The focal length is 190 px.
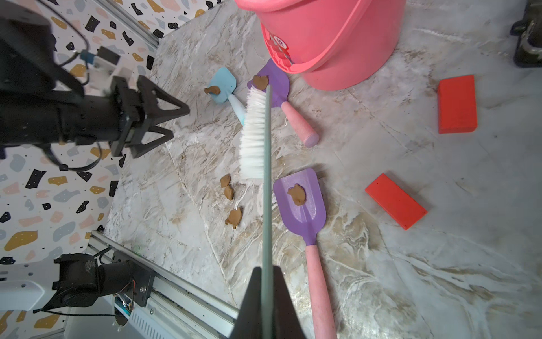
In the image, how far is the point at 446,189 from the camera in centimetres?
21.5

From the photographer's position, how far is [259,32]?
45.2 centimetres

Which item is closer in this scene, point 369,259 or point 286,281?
point 369,259

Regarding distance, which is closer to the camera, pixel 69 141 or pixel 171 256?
pixel 69 141

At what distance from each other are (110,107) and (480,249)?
454 millimetres

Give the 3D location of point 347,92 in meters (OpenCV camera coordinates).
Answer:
(0.129, -0.112, 0.303)

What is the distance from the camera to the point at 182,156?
0.489 metres

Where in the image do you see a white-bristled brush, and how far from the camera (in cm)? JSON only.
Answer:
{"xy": [253, 132], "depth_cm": 12.3}

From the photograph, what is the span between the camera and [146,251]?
1.554ft

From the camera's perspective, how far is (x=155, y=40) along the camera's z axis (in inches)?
30.83

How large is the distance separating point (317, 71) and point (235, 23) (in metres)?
0.381

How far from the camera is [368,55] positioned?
24.6cm

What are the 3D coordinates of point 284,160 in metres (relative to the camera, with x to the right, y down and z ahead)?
(0.031, -0.013, 0.332)

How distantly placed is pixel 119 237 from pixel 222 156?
16.58 inches

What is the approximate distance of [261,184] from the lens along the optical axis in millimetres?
344

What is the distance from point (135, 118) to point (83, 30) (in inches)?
26.74

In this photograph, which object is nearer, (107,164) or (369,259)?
(369,259)

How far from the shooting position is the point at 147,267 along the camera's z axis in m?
0.454
